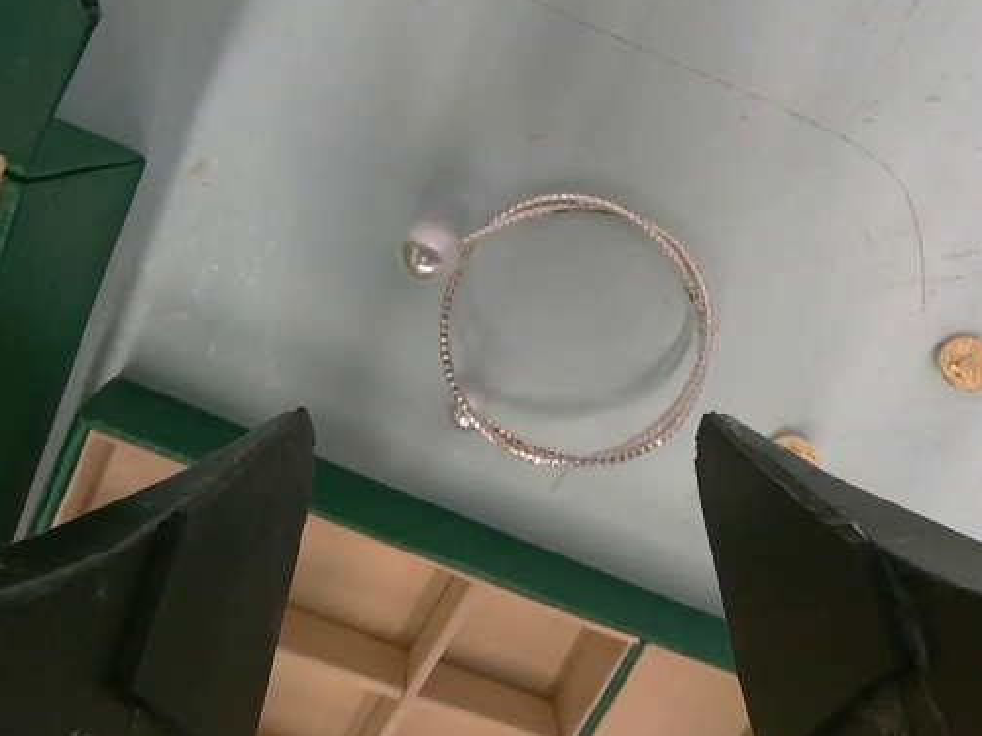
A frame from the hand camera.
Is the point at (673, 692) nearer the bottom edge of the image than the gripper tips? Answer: Yes.
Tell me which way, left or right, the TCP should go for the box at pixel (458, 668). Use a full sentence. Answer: To line up with the box at pixel (458, 668), the gripper must shift left.
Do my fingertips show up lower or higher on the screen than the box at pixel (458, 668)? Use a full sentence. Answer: In the photo, the fingertips appear higher than the box at pixel (458, 668).
